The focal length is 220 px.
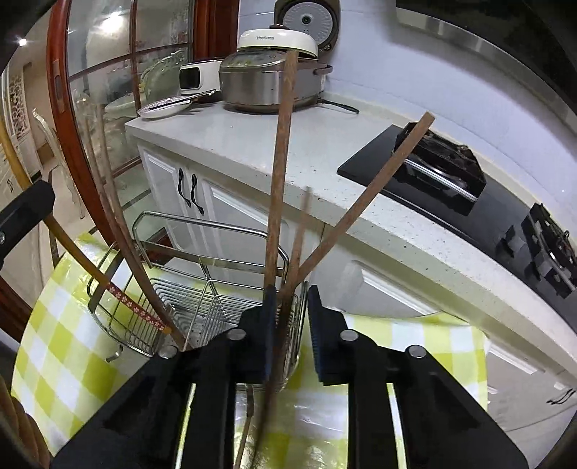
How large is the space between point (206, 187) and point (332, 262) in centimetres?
34.5

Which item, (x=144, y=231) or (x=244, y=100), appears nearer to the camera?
(x=244, y=100)

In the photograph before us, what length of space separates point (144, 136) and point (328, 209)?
0.594 metres

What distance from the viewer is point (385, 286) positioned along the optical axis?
357 mm

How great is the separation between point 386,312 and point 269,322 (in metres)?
0.368

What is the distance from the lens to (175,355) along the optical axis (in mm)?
66

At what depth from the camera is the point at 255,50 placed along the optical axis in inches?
16.53

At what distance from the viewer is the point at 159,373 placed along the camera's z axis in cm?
5.5

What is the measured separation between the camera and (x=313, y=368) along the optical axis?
9.05 inches

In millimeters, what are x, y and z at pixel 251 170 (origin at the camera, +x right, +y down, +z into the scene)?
(-61, -108, 337)

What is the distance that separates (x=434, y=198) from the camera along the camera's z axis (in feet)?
1.038

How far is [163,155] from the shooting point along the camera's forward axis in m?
0.549

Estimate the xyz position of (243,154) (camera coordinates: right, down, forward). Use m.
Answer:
(-0.082, -0.146, 0.362)

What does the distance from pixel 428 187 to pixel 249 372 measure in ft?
1.321

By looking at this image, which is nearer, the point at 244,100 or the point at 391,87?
the point at 244,100

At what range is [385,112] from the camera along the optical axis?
636 millimetres
